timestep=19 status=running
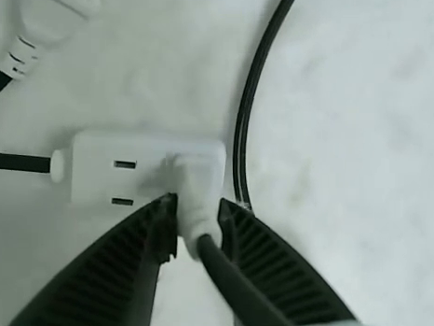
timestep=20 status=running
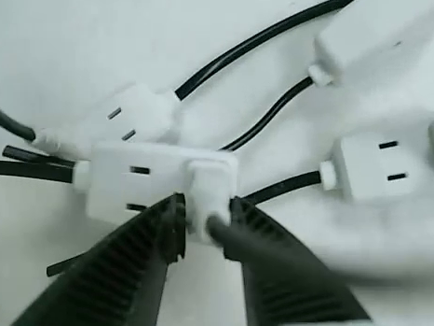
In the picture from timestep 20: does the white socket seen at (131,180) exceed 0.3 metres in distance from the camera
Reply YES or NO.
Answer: NO.
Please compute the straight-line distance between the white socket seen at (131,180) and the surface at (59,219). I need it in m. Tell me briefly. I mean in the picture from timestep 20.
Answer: Around 0.070 metres.
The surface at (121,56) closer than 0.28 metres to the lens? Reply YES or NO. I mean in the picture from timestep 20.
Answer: YES.
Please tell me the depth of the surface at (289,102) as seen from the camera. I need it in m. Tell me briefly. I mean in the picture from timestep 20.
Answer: 0.189 metres or so.
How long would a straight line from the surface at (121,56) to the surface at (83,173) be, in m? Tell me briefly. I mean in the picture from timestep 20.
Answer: Around 0.075 metres.
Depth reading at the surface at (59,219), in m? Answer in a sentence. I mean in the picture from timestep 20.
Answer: I'd estimate 0.206 metres.
